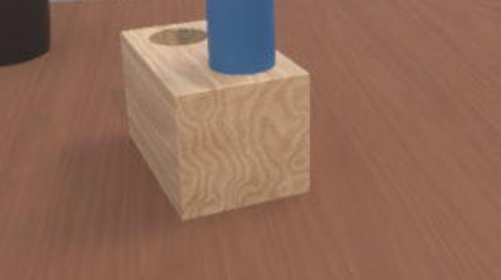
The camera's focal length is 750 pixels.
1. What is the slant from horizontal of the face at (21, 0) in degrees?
About 88°.
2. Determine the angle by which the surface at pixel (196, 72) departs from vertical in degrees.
About 90°.
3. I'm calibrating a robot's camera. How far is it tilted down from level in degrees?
About 25°.
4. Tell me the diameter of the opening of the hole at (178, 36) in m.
About 0.024 meters.
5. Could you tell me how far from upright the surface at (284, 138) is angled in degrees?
About 0°.
